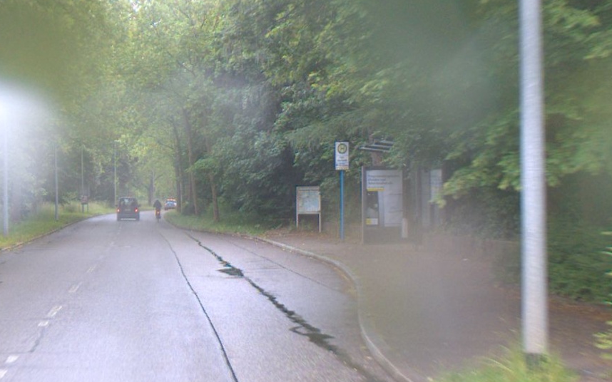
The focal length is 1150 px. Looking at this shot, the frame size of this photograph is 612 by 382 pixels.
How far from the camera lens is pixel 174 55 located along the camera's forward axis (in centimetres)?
6348

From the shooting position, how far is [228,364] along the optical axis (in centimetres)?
1139

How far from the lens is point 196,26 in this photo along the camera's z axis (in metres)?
60.5

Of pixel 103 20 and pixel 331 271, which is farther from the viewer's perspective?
pixel 103 20

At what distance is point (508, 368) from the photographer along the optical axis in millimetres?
9068

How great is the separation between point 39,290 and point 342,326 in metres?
7.33

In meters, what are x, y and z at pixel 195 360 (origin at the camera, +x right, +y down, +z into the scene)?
(-1.10, 1.61, 11.40)

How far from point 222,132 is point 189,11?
9.09 m

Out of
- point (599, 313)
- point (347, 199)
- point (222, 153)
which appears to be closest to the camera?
point (599, 313)

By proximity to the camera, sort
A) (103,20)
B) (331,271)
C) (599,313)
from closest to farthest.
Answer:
(599,313) → (331,271) → (103,20)

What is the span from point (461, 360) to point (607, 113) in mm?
2853

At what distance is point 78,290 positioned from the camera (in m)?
20.0

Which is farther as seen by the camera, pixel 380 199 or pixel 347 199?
pixel 347 199

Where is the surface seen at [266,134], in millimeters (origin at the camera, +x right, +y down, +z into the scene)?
(-1698, -2282, 48812)

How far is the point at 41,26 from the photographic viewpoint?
91.5 feet

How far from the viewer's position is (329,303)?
18486 millimetres

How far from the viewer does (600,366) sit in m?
10.8

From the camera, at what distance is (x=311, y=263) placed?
2887cm

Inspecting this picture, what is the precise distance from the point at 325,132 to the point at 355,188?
16.9ft

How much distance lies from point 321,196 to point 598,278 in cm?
3443

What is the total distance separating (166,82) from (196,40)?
11.7m

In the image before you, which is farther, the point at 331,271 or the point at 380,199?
the point at 380,199

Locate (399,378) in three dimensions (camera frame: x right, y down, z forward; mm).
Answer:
(830, 1602, 10404)
